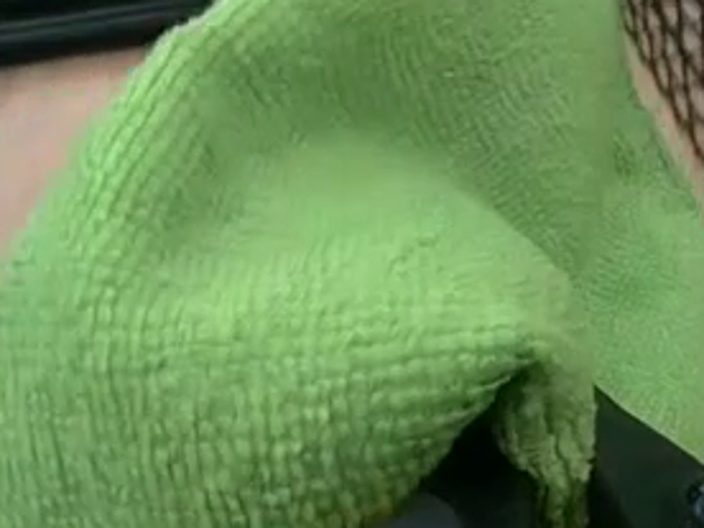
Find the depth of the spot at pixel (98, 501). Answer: ~9.0 centimetres
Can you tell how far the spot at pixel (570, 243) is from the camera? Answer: ~14.4 centimetres
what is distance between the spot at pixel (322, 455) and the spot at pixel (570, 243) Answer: ~8.0 centimetres
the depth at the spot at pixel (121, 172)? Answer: ~9.6 centimetres
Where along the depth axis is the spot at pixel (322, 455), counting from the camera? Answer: ~8.0 centimetres
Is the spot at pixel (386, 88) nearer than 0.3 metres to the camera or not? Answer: Yes
